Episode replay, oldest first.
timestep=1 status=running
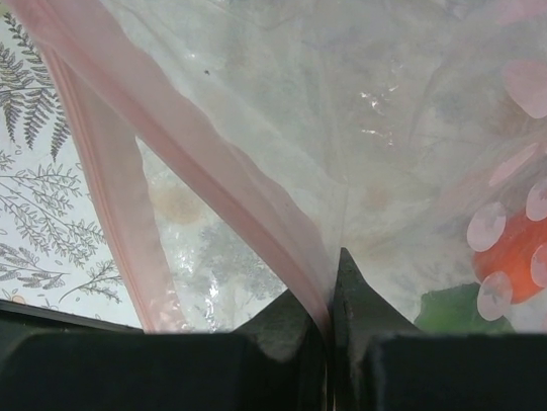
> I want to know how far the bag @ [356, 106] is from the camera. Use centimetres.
Roughly 29.3 centimetres.
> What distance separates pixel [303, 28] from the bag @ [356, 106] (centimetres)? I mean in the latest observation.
Roughly 6.1 centimetres.
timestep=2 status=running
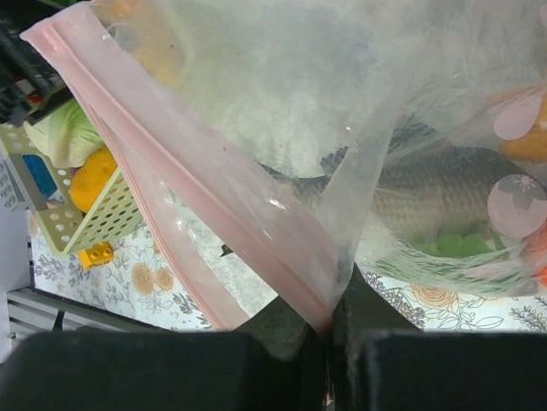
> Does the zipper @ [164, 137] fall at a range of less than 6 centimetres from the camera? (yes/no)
No.
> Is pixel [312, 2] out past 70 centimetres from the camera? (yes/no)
No.
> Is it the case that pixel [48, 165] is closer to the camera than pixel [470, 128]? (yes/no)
No.
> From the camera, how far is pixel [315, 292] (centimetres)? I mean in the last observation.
Roughly 9.7 centimetres.
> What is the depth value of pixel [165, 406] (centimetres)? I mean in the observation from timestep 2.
Roughly 3.2 centimetres.
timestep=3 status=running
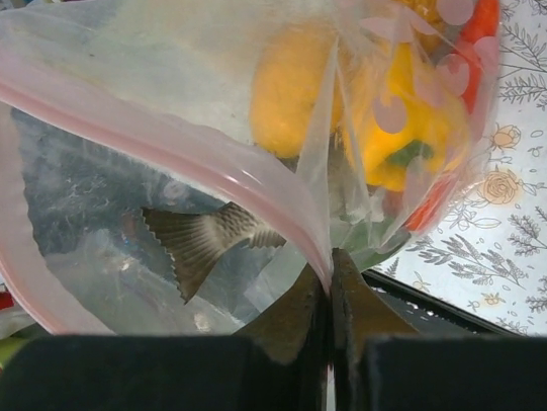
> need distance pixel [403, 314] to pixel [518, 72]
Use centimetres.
Roughly 23.0 centimetres.
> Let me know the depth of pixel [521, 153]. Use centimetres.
Roughly 30.1 centimetres.
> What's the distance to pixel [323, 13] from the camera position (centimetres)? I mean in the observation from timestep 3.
Roughly 16.5 centimetres.
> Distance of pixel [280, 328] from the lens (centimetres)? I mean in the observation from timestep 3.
Roughly 8.1 centimetres.
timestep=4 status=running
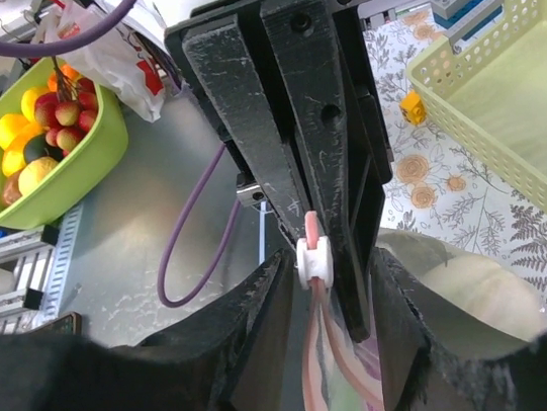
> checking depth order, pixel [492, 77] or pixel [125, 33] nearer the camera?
Pixel [492, 77].
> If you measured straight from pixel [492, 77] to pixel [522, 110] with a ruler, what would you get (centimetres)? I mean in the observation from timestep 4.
Roughly 6.4 centimetres.
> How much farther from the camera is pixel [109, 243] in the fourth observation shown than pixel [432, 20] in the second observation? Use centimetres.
38.9 centimetres.
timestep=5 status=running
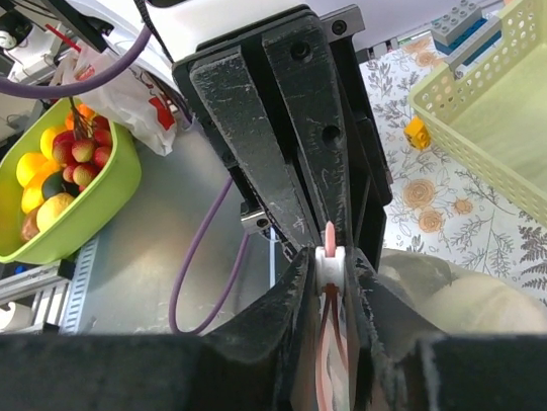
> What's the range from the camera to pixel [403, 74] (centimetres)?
Roughly 60.9 centimetres.
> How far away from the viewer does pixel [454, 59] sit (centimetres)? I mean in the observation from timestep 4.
Roughly 48.3 centimetres.
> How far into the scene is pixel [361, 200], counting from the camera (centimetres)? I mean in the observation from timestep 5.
Roughly 18.8 centimetres.
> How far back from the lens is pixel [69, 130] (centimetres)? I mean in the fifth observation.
Roughly 89.4 centimetres.
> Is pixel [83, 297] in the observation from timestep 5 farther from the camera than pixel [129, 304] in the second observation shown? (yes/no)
Yes.
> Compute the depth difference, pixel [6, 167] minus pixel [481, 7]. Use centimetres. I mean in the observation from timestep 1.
Roughly 8.8 centimetres.
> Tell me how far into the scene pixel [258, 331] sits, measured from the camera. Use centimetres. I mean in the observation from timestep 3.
Roughly 8.1 centimetres.
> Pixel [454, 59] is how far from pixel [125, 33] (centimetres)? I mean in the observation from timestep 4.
Roughly 49.5 centimetres.
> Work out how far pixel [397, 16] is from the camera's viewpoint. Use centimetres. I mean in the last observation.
Roughly 67.9 centimetres.
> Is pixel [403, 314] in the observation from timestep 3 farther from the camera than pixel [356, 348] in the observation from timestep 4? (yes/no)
Yes.
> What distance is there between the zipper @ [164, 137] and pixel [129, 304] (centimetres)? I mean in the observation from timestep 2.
Roughly 50.5 centimetres.
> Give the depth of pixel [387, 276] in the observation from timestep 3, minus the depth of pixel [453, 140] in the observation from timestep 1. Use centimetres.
11.4 centimetres.
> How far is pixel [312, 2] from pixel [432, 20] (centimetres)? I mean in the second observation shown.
Roughly 10.6 centimetres.
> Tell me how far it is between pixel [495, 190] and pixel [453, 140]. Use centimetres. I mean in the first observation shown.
Roughly 4.6 centimetres.
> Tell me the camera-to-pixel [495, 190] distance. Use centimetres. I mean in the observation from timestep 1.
Roughly 28.6 centimetres.
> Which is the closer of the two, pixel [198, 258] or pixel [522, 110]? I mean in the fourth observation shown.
Pixel [522, 110].
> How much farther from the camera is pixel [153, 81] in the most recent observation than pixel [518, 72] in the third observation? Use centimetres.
46.6 centimetres.
